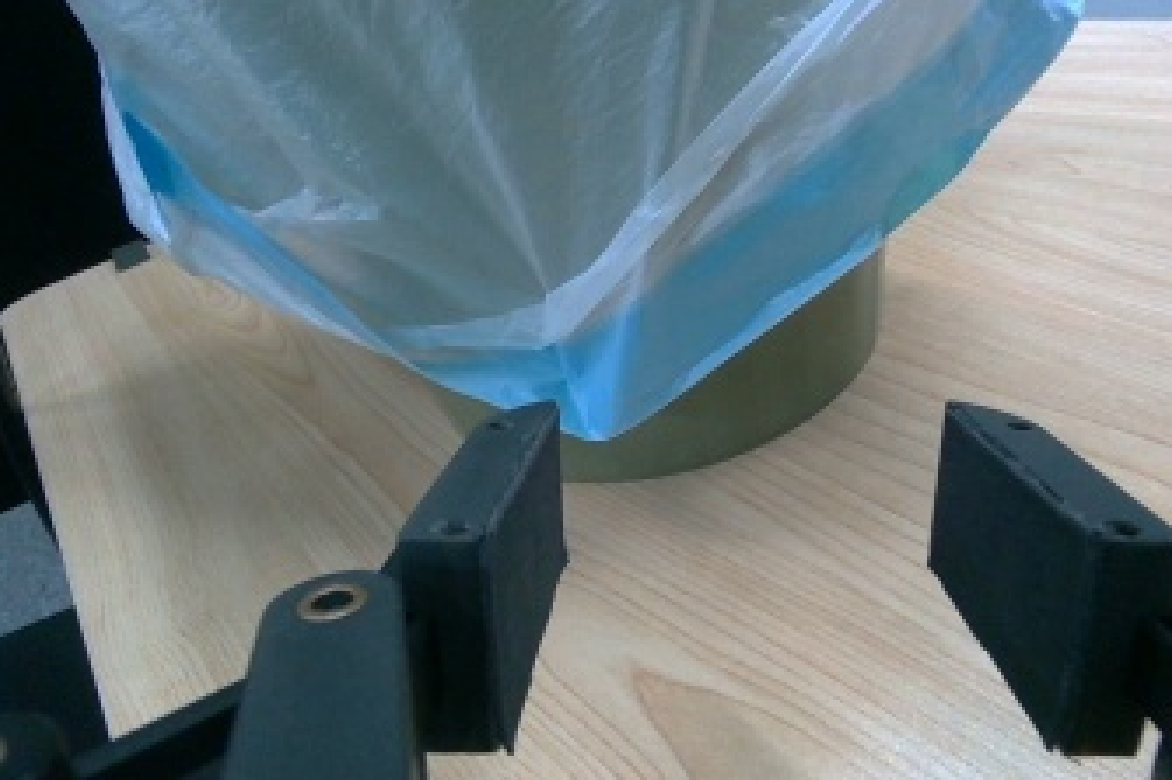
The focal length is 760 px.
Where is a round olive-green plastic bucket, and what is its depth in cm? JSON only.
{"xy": [781, 379], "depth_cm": 21.7}
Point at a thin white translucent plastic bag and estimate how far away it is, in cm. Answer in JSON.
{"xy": [544, 190], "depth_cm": 17.1}
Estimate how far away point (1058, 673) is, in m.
0.077
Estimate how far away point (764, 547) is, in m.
0.195
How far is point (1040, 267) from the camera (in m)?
0.269
